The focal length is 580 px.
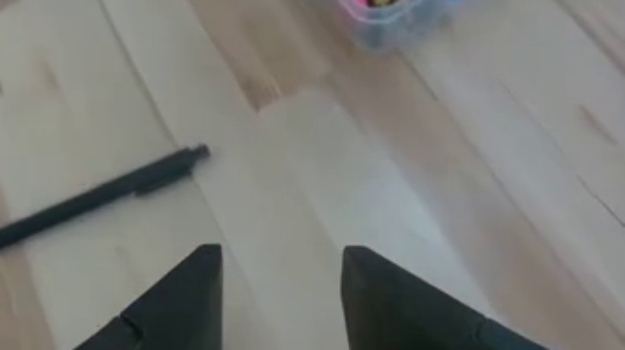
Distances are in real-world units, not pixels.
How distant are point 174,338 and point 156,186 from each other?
227mm

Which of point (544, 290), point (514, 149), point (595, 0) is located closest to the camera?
point (544, 290)

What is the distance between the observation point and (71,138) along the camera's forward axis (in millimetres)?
297

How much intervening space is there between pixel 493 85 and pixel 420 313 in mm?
233

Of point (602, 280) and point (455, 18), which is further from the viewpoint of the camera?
point (455, 18)

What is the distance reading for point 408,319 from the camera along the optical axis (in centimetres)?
7.9

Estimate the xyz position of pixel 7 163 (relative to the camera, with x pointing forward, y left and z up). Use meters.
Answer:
(0.295, 0.166, 0.006)

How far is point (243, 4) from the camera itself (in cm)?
31.9

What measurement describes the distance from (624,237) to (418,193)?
8.5cm

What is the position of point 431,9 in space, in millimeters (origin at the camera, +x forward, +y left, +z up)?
(309, -60, 86)

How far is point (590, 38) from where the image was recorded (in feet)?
0.977

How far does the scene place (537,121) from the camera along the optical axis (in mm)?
286

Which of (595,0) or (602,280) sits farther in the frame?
(595,0)

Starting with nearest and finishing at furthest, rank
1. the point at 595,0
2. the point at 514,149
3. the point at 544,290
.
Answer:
the point at 544,290 → the point at 514,149 → the point at 595,0

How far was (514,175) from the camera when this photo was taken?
0.277m

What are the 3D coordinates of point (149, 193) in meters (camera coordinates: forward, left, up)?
(0.284, 0.083, -0.009)

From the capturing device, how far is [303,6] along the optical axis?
1.034ft

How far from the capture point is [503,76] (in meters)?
0.294

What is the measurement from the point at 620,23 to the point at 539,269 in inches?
5.12

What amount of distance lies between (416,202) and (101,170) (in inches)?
6.23

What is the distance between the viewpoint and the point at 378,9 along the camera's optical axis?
0.875ft

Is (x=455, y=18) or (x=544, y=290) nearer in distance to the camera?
(x=544, y=290)

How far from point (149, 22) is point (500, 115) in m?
0.192
